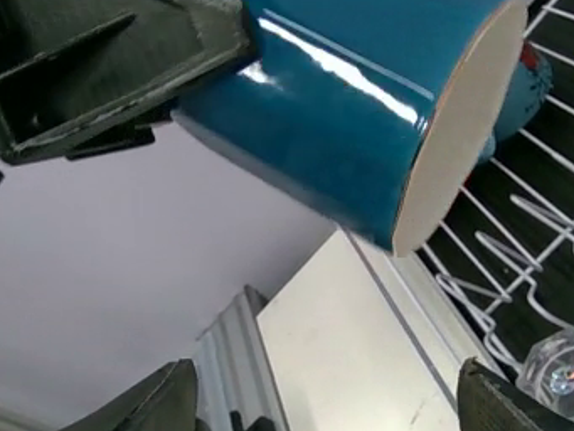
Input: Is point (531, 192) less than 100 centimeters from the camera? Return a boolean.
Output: True
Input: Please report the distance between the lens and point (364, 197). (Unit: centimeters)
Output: 18.3 centimeters.
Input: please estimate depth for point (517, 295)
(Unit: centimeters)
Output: 41.8 centimeters.
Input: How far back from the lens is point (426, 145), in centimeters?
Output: 16.9 centimeters.
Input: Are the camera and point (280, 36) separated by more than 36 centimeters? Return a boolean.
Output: False
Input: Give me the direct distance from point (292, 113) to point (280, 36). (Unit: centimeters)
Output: 2.0 centimeters.
